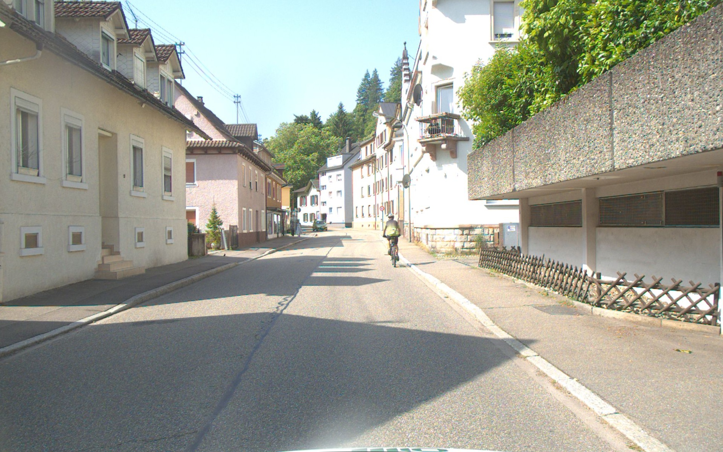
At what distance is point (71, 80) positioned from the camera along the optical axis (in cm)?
1512

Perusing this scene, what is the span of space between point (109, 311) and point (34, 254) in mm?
2573

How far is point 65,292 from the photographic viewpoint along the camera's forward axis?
14.0m

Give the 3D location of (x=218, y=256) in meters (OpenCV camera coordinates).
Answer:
(-7.09, 1.54, 29.01)

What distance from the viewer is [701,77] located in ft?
20.4

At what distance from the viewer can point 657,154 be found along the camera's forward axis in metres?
7.14

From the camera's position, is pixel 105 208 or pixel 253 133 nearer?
pixel 105 208

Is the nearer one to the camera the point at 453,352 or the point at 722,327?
the point at 453,352

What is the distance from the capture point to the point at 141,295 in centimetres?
1390

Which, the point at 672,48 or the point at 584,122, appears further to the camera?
the point at 584,122

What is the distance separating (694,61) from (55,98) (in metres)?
13.4

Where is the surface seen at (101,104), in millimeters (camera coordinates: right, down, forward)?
(-7348, -3095, 16798)

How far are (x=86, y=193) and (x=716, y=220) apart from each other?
1423cm

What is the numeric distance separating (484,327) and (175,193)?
17331mm

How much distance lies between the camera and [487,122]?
15615 mm

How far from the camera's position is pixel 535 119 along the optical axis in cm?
1166

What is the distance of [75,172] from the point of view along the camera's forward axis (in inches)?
616

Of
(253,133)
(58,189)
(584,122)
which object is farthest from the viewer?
(253,133)

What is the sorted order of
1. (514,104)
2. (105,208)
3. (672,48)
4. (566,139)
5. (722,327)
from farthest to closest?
(105,208) > (514,104) > (566,139) > (722,327) > (672,48)

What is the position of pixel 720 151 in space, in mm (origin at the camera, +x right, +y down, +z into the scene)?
(3842, -732, 6619)

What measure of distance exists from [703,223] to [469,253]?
16615 millimetres

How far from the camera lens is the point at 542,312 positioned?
9702mm

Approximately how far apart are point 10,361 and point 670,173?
32.7ft
